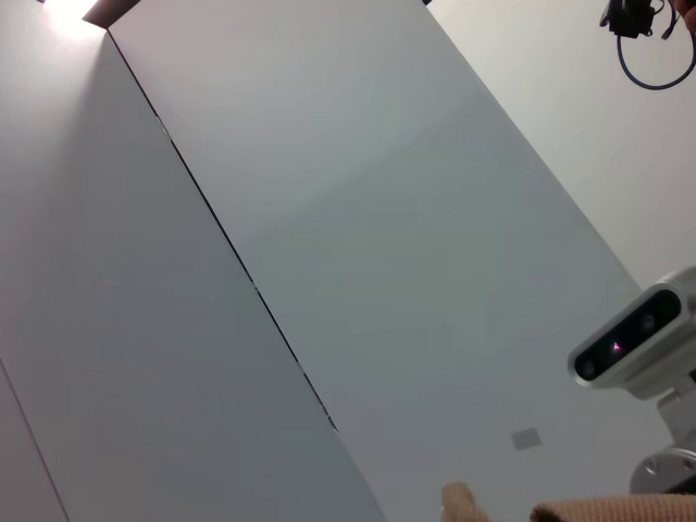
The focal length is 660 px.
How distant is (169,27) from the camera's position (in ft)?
3.407

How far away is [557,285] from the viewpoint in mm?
807

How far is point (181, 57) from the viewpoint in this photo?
1025mm

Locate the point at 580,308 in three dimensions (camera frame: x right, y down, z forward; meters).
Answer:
(0.286, 0.053, 0.796)

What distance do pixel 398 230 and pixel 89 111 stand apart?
1.432 feet

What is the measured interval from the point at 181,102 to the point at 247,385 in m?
0.473

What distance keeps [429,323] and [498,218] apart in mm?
161

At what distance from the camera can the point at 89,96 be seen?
2.968 feet

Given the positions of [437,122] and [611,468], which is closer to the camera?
[611,468]

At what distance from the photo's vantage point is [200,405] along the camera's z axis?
0.697 meters

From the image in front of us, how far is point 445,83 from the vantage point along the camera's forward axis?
881 millimetres

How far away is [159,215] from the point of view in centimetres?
85.7

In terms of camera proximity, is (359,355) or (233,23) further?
(233,23)

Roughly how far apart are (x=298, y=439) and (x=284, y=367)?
0.109 meters

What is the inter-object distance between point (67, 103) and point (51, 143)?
10.3 centimetres

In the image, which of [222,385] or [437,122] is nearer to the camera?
[222,385]

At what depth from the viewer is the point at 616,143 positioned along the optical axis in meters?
1.383

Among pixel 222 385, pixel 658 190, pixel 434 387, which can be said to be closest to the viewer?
pixel 222 385

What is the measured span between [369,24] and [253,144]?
23.3cm

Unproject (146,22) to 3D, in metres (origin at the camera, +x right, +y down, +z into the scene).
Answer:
(-0.306, -0.382, 1.054)

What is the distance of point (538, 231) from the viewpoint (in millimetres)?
821

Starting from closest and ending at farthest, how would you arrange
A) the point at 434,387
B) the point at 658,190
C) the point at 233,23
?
1. the point at 434,387
2. the point at 233,23
3. the point at 658,190

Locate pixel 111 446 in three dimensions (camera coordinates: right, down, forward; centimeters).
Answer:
(-19.6, 15.6, 57.2)
